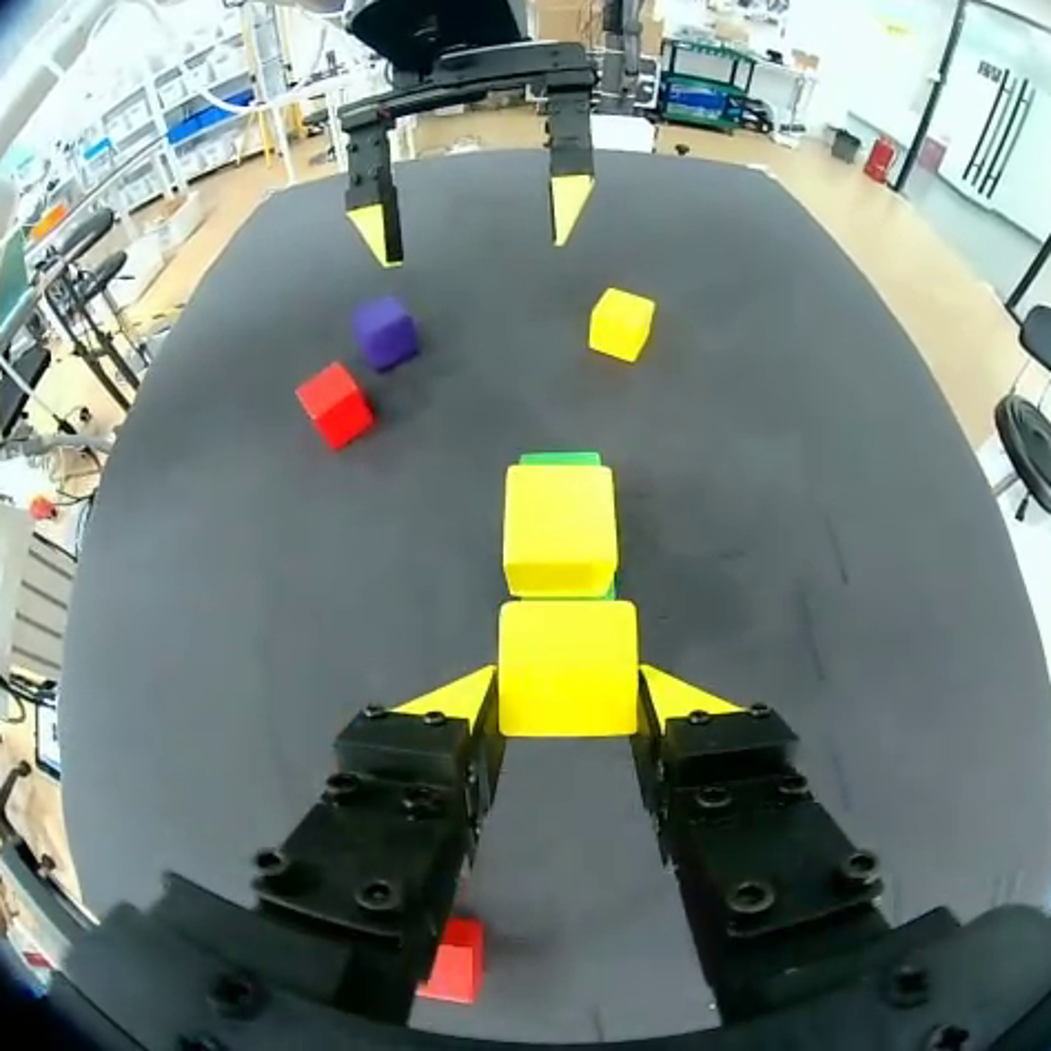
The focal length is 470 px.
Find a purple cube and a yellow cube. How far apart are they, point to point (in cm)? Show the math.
Purple cube: at (384, 329), depth: about 24.3 cm
Yellow cube: at (566, 661), depth: about 10.0 cm
Gap across the image: about 17.7 cm
Depth gap = 24.3 - 10.0 = 14.3 cm
Total distance = sqrt(gap across the image^2 + depth gap^2) = sqrt(17.7^2 + 14.3^2) = 22.8 cm
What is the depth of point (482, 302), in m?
0.300
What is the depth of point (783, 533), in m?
0.231
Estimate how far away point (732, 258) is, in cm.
35.5
